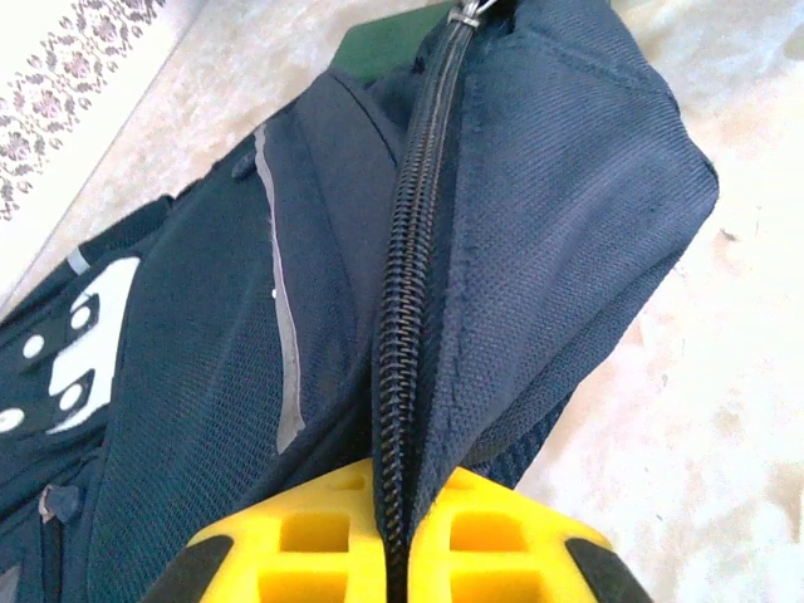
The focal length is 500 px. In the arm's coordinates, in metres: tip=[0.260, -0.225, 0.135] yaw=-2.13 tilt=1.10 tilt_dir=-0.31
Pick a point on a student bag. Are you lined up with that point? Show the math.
Student bag: at (189, 377)
Going straight down, the gripper lands at: (534, 559)
Offset right in the image ≈ -0.088 m
Offset up in the image ≈ 0.049 m
Image right, in the arm's axes = (cos(yaw), sin(yaw)) = (cos(-2.13), sin(-2.13)) = (-0.531, -0.848)
Image up, in the arm's axes = (-sin(yaw), cos(yaw)) = (0.848, -0.531)
Move = offset right · image right + offset up · image up = -0.088 · (-0.531, -0.848) + 0.049 · (0.848, -0.531) = (0.088, 0.049) m
New position = tip + move = (0.260, -0.225) + (0.088, 0.049) = (0.348, -0.176) m
Distance to move = √(0.088² + 0.049²) = 0.101 m
Lined up (within 0.02 m)? 0.101 ≥ 0.02, so no
